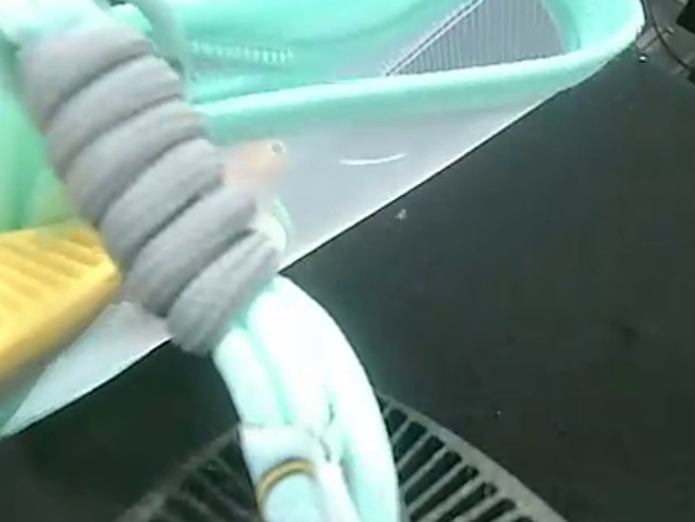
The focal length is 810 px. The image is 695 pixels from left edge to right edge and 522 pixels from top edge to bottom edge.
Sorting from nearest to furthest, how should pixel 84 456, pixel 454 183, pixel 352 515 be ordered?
pixel 352 515 → pixel 84 456 → pixel 454 183

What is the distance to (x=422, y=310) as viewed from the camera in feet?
1.148

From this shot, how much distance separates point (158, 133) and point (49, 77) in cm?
1.3

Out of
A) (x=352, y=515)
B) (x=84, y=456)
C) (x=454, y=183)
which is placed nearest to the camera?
(x=352, y=515)

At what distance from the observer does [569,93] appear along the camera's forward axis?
0.441 m

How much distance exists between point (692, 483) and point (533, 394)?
0.073 meters

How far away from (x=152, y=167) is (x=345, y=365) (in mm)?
34

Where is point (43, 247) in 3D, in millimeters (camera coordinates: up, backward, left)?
(2, -130, 47)

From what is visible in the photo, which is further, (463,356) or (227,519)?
(463,356)

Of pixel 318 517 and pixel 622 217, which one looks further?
pixel 622 217

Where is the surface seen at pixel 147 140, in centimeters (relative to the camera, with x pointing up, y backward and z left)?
(1.4, -9.5, 2.3)

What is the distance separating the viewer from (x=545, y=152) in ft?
1.361

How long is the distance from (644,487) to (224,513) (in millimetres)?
266

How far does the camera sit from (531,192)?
39.8cm

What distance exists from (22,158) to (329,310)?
0.727 feet

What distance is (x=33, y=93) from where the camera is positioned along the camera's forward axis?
0.310 feet

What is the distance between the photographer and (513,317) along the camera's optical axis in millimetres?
355

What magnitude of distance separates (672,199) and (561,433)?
15.4cm

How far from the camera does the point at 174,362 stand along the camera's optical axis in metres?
0.315

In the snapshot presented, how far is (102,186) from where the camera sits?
95 mm

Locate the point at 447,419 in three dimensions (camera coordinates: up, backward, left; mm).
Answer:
(-64, -323, -40)

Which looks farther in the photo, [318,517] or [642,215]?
[642,215]

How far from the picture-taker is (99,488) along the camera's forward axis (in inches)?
11.22
